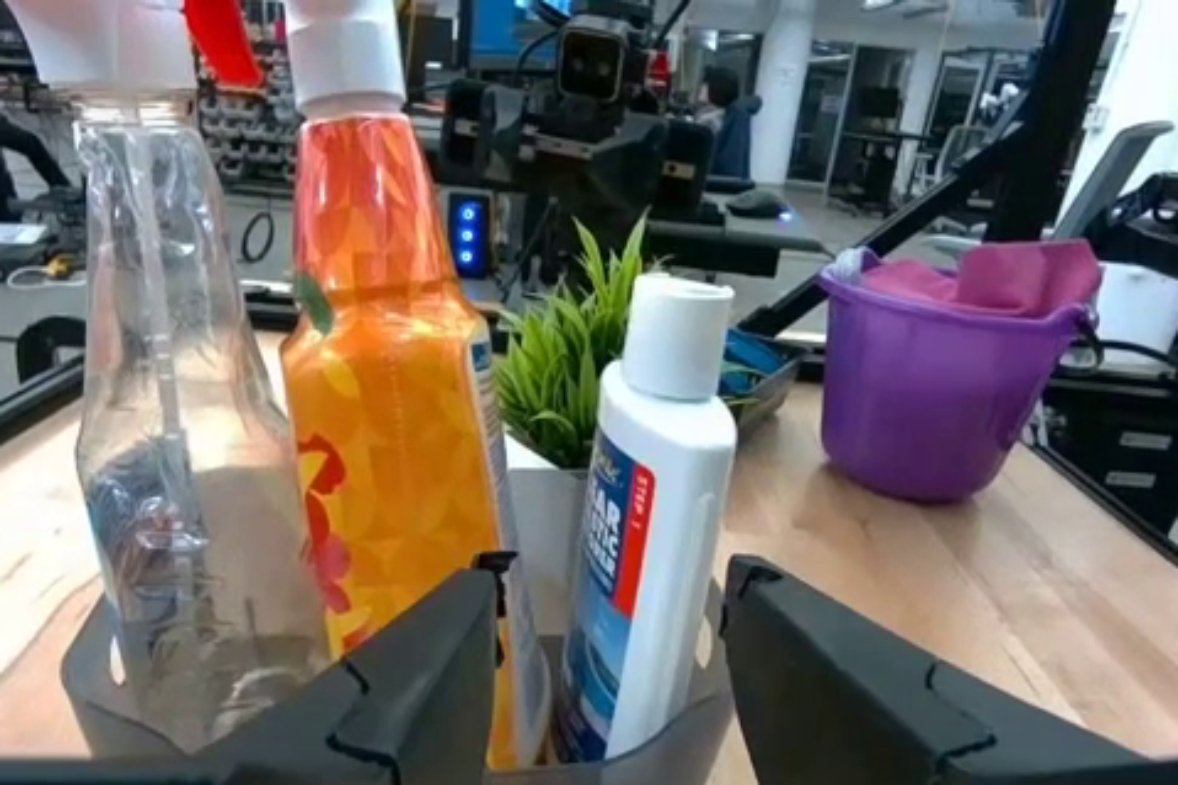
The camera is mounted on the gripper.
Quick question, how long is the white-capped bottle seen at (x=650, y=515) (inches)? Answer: approx. 5.4 inches
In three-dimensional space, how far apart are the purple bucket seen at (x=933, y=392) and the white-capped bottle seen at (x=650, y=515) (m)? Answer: approx. 0.346 meters
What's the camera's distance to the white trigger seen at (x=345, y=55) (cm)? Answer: approx. 22.5 centimeters
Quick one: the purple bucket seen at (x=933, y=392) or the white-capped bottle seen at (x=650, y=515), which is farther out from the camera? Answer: the purple bucket
